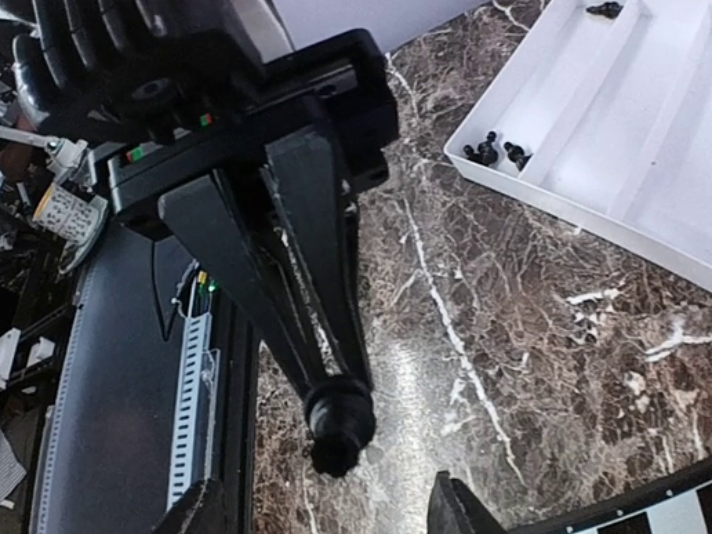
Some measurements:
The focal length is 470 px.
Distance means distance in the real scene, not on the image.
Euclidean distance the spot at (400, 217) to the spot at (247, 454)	0.27 m
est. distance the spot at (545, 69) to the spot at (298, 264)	0.41 m
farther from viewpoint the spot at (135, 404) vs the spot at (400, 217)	the spot at (135, 404)
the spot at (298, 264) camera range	0.13 m
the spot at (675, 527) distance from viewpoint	0.20 m
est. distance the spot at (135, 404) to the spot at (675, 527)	0.58 m
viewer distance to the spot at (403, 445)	0.34 m
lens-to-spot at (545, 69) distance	0.42 m
